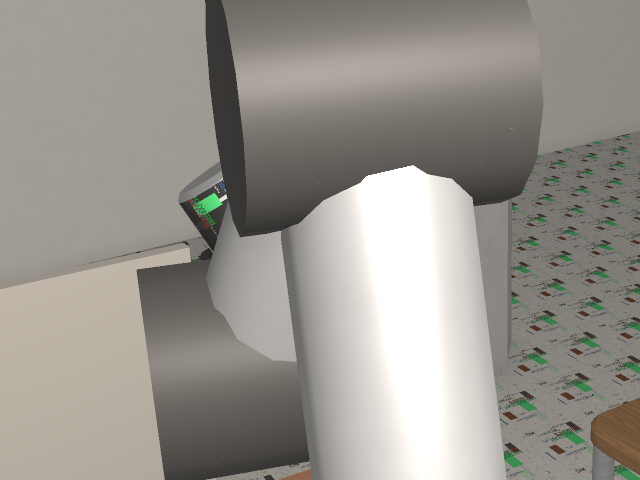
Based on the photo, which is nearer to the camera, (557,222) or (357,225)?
(357,225)

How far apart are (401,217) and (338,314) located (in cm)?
4.0

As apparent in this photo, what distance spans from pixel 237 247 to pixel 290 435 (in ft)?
0.271

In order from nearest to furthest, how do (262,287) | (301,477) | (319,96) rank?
(319,96), (262,287), (301,477)

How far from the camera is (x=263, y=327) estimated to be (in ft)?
1.265

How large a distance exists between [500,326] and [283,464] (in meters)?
1.958

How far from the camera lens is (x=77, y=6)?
299.8 centimetres

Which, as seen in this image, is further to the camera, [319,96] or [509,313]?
[509,313]

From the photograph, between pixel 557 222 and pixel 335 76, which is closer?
pixel 335 76

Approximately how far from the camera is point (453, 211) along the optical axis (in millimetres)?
342

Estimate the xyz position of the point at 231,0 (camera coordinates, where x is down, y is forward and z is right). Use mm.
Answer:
(-78, 323, -29)

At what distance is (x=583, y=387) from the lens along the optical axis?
228.1 cm

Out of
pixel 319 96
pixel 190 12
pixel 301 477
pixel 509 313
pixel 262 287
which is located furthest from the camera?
pixel 190 12

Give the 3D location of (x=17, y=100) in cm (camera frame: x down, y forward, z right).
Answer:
(-42.1, 298.5, -91.3)

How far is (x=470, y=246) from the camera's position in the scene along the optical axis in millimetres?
351

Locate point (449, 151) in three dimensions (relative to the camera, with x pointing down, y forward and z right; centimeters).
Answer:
(-3.0, 33.4, 4.4)

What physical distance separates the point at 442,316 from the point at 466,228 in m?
0.034

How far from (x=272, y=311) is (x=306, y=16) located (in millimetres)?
117

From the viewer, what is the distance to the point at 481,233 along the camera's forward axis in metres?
2.219

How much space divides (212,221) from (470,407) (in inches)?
14.49

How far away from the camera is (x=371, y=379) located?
337 mm

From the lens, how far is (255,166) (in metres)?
0.320

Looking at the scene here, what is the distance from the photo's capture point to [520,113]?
332 mm
